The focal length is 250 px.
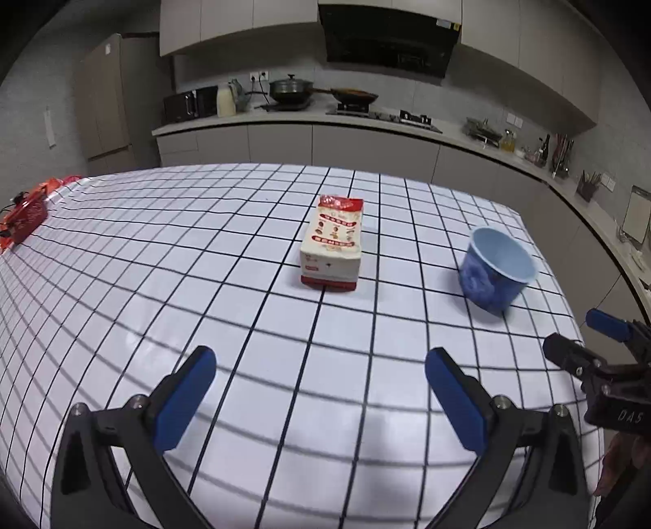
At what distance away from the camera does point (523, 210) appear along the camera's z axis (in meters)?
1.26

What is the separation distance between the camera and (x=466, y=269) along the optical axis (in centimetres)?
20.8

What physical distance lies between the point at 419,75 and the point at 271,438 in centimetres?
208.8

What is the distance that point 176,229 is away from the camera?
28.3 centimetres

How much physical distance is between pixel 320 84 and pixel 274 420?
6.762 feet

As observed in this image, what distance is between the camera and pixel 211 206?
32.3 centimetres

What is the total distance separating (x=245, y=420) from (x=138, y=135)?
219.8 cm

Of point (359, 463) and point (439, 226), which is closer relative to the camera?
point (359, 463)

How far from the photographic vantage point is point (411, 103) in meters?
1.44

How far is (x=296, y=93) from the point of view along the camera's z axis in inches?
52.20

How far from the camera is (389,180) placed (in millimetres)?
400

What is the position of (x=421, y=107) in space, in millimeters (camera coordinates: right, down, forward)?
(786, -1289, 1440)

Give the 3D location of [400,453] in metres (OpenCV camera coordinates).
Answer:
(0.052, 0.109, 0.119)

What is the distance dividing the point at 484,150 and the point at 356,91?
90.3cm

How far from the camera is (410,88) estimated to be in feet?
4.45

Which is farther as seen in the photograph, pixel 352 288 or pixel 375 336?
pixel 352 288

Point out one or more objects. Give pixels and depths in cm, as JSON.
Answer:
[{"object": "grey counter", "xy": [285, 118], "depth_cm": 126.7}, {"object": "blue cup", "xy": [496, 271], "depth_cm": 17.3}]

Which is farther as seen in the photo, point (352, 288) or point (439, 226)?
point (439, 226)
